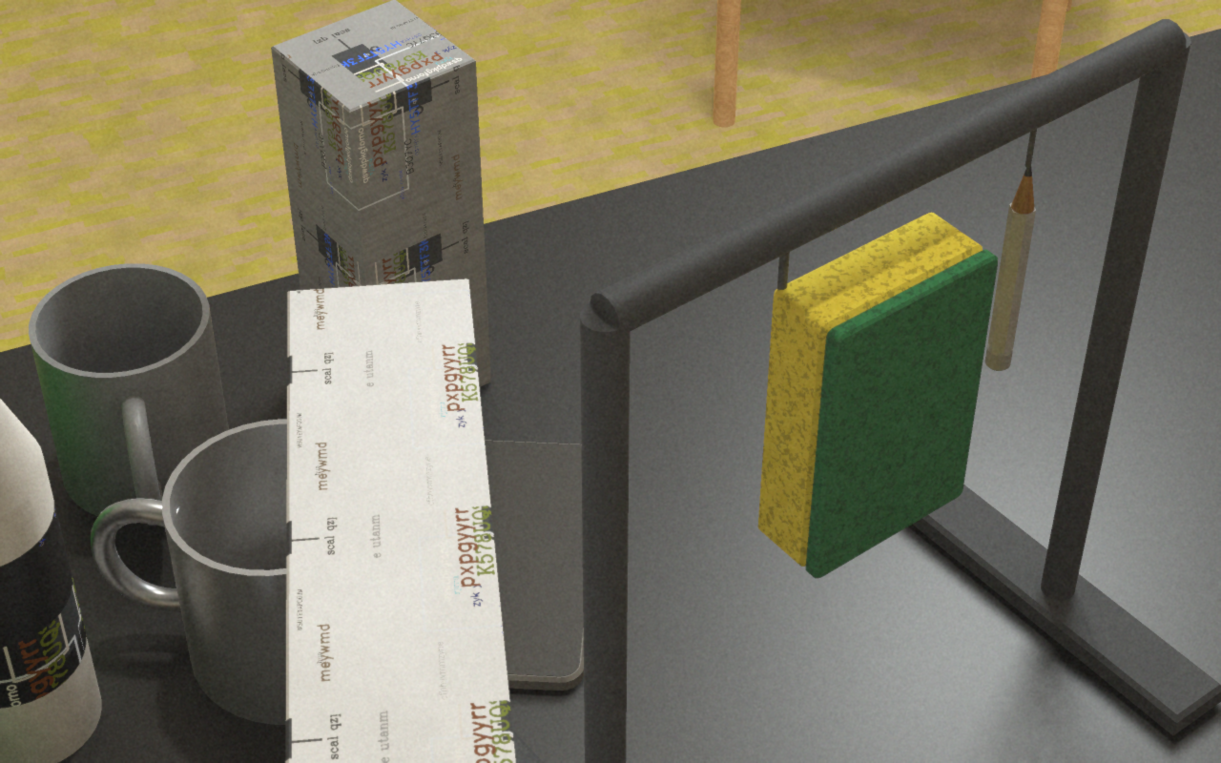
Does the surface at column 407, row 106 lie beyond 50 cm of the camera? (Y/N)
Y
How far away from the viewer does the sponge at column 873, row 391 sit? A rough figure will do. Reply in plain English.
Looks like 68 cm.
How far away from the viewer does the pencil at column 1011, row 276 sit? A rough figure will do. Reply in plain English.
I'd say 75 cm.
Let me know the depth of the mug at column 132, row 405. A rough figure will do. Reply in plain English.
Looks like 91 cm.
